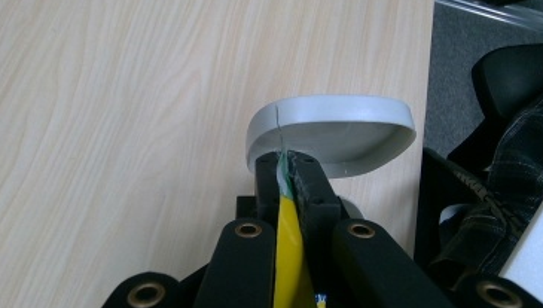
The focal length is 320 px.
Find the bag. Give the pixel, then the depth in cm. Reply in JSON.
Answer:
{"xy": [286, 231], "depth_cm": 8.6}

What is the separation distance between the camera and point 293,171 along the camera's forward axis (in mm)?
107

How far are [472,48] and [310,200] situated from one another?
1.423 meters

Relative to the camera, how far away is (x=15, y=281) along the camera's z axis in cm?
24.6

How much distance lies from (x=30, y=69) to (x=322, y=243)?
0.344 metres

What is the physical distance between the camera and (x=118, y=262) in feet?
0.856

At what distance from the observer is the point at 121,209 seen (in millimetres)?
274

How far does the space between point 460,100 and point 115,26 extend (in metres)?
1.179

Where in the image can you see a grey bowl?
(331, 131)

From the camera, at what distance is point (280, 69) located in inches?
13.22

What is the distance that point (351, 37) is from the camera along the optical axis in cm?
35.9

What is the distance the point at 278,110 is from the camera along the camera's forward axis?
12.8 cm

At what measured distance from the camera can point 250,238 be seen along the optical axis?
0.229 feet

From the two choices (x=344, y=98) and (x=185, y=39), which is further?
(x=185, y=39)

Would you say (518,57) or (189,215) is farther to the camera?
(518,57)

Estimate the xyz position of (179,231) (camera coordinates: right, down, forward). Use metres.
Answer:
(-0.080, 0.067, 0.275)

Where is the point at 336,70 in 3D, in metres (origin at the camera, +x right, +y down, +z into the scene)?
(0.068, -0.088, 0.344)

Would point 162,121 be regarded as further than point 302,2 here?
No

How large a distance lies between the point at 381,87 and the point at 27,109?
34.8 centimetres
